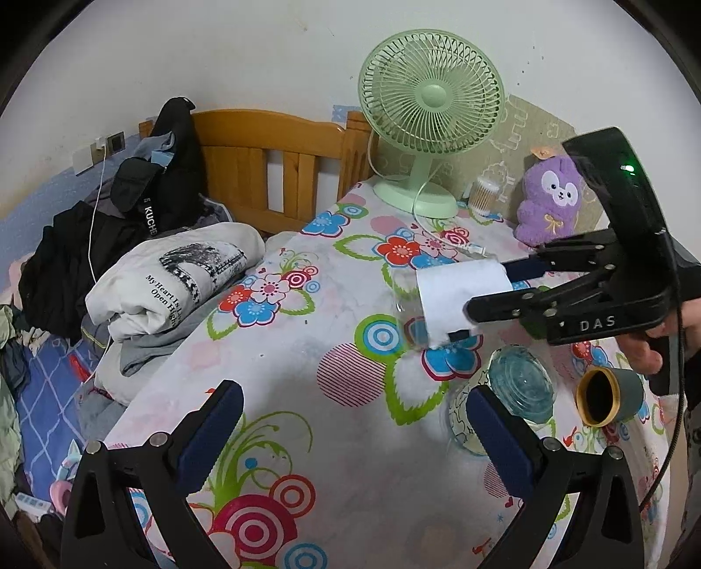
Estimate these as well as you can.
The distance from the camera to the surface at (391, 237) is 14.9 inches.
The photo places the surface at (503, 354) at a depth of 6.5 inches.
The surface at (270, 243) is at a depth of 24.8 inches.
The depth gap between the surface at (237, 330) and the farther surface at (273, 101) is 12.0 inches.
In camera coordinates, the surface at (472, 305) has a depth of 7.0 inches.
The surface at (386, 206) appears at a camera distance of 17.9 inches.
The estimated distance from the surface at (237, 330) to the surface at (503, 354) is 8.7 inches.
